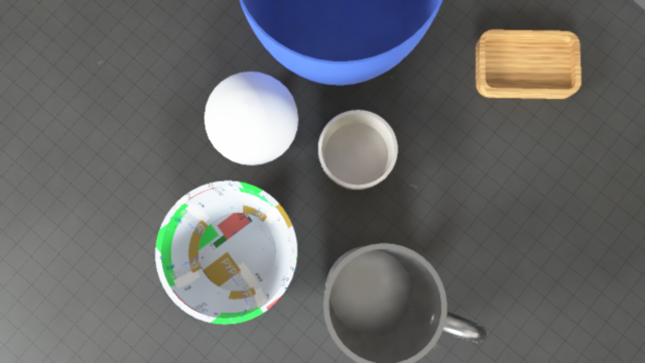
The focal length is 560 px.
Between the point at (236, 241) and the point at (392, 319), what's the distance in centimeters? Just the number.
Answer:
13.0
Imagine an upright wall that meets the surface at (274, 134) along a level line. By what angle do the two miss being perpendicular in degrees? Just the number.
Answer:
50
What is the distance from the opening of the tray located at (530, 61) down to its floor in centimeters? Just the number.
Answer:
0.8
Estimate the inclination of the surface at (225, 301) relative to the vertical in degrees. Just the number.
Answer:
27
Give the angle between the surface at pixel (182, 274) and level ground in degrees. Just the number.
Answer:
68
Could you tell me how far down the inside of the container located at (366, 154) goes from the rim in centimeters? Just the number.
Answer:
2.3
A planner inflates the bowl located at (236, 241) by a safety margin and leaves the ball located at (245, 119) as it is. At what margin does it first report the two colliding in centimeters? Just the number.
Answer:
1.6
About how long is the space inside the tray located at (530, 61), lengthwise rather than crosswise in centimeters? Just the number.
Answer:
6.9
